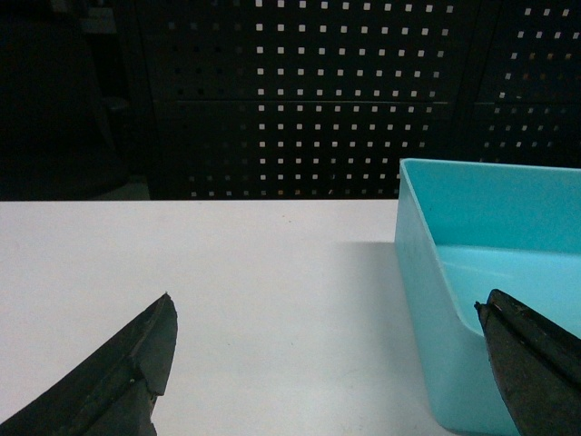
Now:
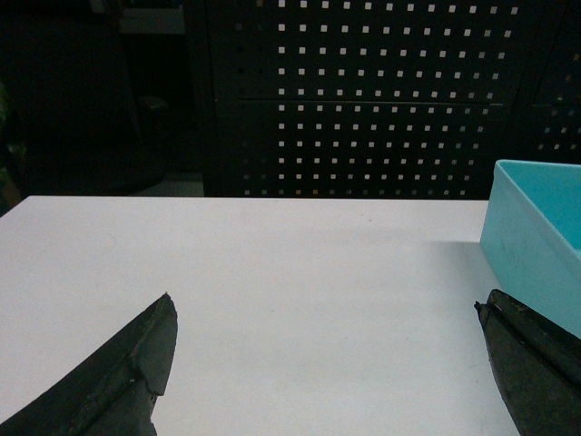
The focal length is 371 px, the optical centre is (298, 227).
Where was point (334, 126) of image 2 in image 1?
[277, 126]
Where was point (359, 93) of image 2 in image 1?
[300, 92]
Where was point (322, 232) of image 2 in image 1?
[250, 235]
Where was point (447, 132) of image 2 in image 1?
[392, 130]
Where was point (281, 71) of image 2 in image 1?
[220, 71]
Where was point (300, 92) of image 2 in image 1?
[241, 92]
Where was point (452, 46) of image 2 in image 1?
[391, 45]
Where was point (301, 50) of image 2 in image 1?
[238, 49]
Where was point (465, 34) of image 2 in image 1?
[403, 32]
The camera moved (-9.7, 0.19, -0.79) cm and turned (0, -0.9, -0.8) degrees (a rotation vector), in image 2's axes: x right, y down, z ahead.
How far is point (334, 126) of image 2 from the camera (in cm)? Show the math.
Match in image 1: (277, 126)
Lens distortion: small
With the camera's turn undone = (277, 126) rotated by (0, 0.9, 0.8) degrees = (284, 126)
Parallax in x = 284 − 334 = -50 px
Pixels from centre = 284 − 298 = -14 px
Depth = (focal length × move right − pixels from centre × move ahead) / parallax = (371 × (-9.7) − (-14) × (-0.79)) / (-50) = (-3598.7 − 11.06) / (-50) = -3609.76 / (-50) = 72.2 cm
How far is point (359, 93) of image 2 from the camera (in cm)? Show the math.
Match in image 1: (300, 92)
Lens distortion: small
With the camera's turn undone = (300, 92) rotated by (0, 0.9, 0.8) degrees = (308, 92)
Parallax in x = 308 − 359 = -51 px
Pixels from centre = 308 − 298 = 10 px
Depth = (focal length × move right − pixels from centre × move ahead) / parallax = (371 × (-9.7) − 10 × (-0.79)) / (-51) = (-3598.7 − (-7.9)) / (-51) = -3590.8 / (-51) = 70.4 cm
